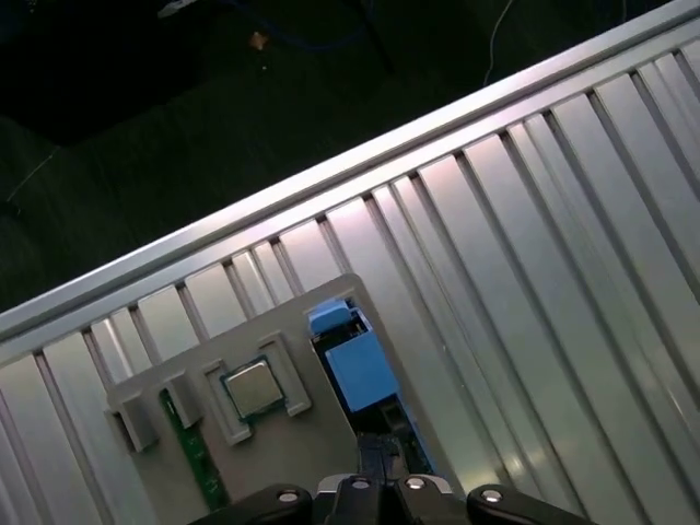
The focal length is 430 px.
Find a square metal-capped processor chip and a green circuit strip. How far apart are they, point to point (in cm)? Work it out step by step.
Square metal-capped processor chip: at (252, 385), depth ≈ 30.3 cm
Green circuit strip: at (208, 478), depth ≈ 29.4 cm
Difference across the image ≈ 6.8 cm
Depth difference = 30.3 − 29.4 = 0.9 cm
Total distance = √(difference across the image² + depth difference²) = √(6.8² + 0.9²) = 6.9 cm
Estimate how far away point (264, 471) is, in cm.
31.0
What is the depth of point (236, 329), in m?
0.319
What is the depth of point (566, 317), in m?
0.328
